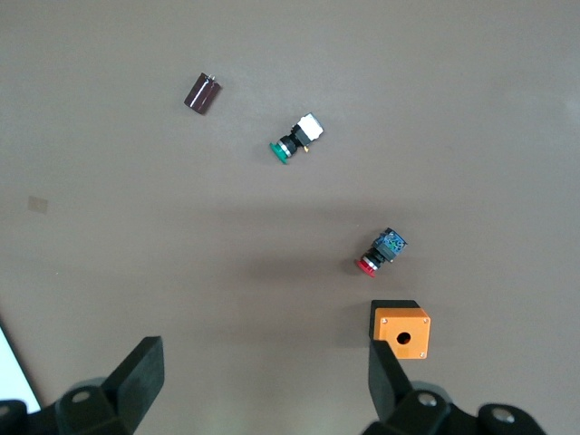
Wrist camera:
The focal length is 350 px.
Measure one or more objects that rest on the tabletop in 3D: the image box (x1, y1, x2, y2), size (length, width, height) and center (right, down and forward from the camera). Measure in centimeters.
dark brown cylindrical capacitor: [184, 73, 221, 114], [5.3, 3.2, 2.4], [-12.6, -18.0, 51.3] cm

